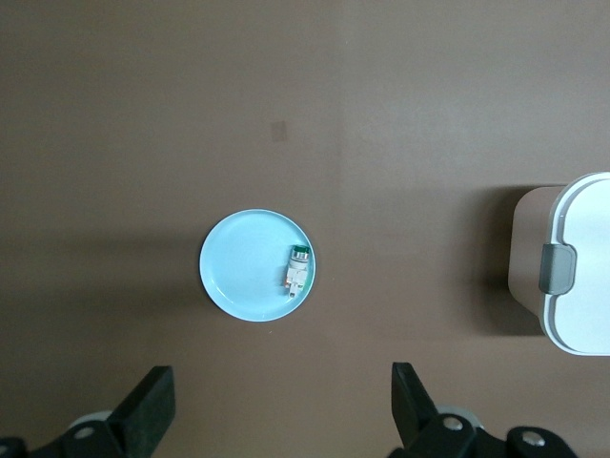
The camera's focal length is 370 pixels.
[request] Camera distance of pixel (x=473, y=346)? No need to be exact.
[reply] 64 cm or so.
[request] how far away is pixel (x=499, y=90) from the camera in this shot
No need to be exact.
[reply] That's 57 cm.
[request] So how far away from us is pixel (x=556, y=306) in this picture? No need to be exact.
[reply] Approximately 47 cm.
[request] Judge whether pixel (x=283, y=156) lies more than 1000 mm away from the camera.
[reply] No
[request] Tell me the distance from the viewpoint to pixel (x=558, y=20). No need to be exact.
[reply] The camera is 56 cm from pixel (x=558, y=20).
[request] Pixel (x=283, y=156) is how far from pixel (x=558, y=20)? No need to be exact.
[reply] The distance is about 47 cm.
